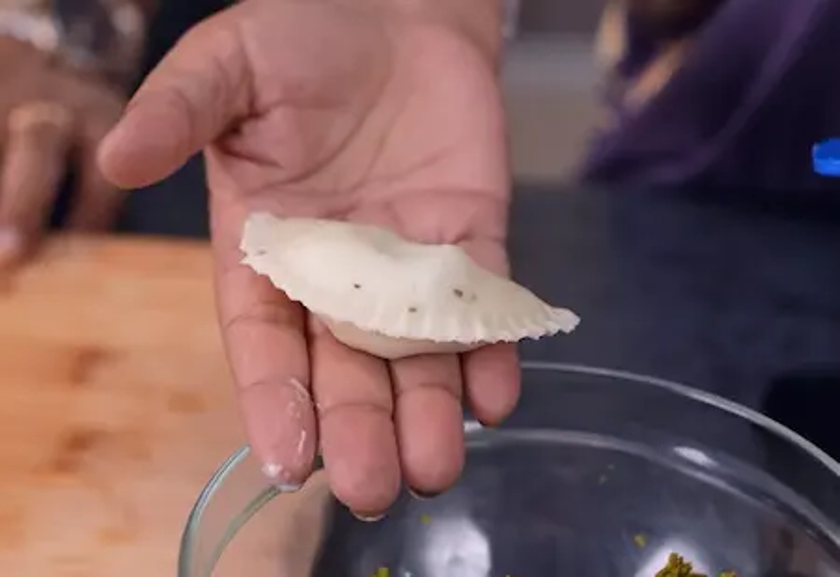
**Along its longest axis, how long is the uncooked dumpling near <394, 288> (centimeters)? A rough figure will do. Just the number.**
9

